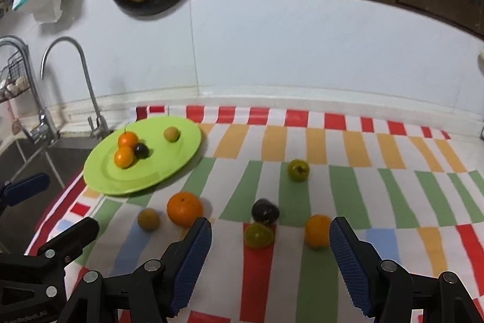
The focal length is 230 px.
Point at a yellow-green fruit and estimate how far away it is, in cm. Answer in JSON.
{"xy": [298, 169], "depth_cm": 29.1}
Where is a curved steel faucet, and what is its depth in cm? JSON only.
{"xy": [101, 130], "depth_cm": 39.6}
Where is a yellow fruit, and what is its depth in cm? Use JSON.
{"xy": [317, 225], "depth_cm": 21.3}
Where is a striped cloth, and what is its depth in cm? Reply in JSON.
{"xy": [274, 314], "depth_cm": 16.3}
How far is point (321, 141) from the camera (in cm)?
38.0
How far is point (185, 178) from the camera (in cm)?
30.5
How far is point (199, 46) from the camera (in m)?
0.39
